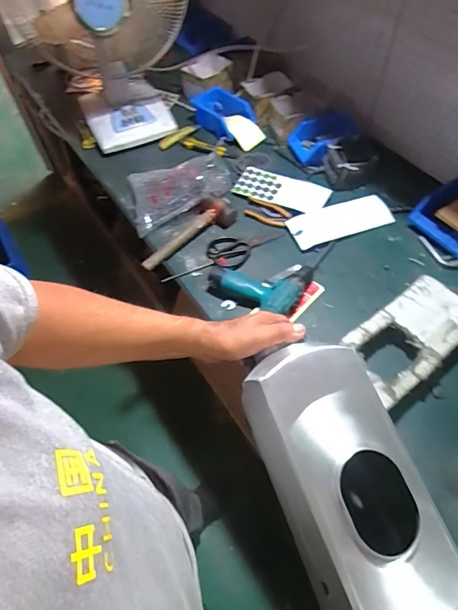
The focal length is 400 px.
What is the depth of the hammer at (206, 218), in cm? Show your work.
Edge pixels: (141, 264), (236, 210)
Real size across the line of sight ≈ 27.0 cm
Size in the image = √((236 − 141)² + (264 − 210)²) = 109 px
Depth = focal length × real size ÷ size in the image = 400 × 27.0 ÷ 109 = 99.1 cm
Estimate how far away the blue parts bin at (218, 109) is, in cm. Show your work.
Edge pixels: (208, 89), (255, 122)
Real size across the line of sight ≈ 17.8 cm
Size in the image = √((255 − 208)² + (122 − 89)²) = 57 px
Depth = focal length × real size ÷ size in the image = 400 × 17.8 ÷ 57 = 124.9 cm
